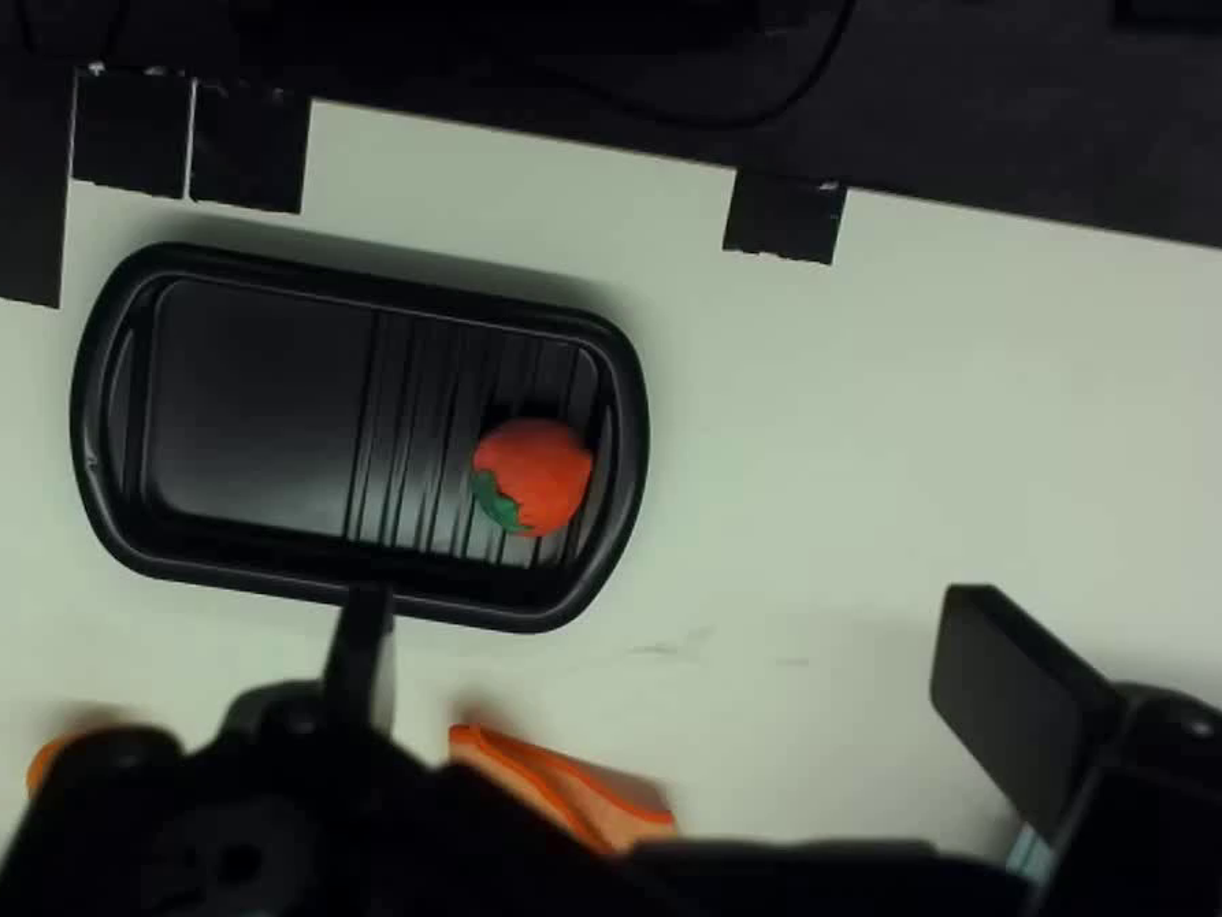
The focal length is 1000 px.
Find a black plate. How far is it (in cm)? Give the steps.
Location: (290, 392)
Endpoints: (72, 394), (640, 489)
Size in pixels = sqrt((640 - 72)**2 + (489 - 394)**2) = 576 px
Physical size ~ 25.6 cm
Distance = focal length * physical size / size in pixels = 1000 * 25.6 / 576 = 44.4 cm
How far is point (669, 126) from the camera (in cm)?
117.6
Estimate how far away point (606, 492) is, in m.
0.45
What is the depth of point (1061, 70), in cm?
116.5
